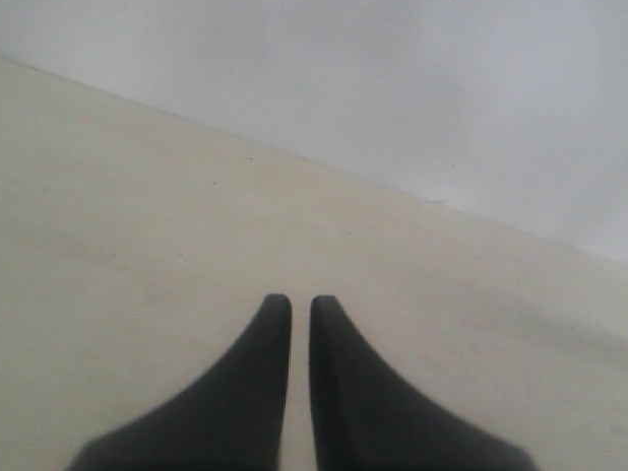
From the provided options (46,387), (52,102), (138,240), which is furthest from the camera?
(52,102)

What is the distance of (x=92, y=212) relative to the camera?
1.389ft

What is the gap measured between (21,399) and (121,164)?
0.906 feet

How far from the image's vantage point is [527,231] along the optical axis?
0.795m

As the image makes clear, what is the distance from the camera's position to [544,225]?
0.794 m

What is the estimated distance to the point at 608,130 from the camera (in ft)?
2.269

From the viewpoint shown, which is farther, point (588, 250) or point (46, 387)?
point (588, 250)

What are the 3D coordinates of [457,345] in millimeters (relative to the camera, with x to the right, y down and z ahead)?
(134, 102, 474)

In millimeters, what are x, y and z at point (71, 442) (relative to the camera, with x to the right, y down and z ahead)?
(-128, 109, 271)

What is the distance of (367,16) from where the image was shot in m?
0.580

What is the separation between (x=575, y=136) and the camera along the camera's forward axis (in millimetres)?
694

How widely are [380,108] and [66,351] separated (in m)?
0.477

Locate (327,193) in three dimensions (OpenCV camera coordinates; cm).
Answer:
(1.7, -5.4, 63.1)

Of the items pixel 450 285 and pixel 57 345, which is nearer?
pixel 57 345

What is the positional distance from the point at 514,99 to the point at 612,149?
178 millimetres

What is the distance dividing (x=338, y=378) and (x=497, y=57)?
2.073 feet

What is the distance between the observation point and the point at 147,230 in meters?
0.434

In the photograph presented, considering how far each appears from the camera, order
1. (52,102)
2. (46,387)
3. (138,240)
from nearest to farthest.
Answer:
1. (46,387)
2. (138,240)
3. (52,102)

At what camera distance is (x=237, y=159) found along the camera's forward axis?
608mm

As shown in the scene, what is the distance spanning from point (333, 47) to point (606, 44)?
1.102 ft

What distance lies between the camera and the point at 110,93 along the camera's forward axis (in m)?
0.614

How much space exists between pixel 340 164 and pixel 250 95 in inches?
6.23
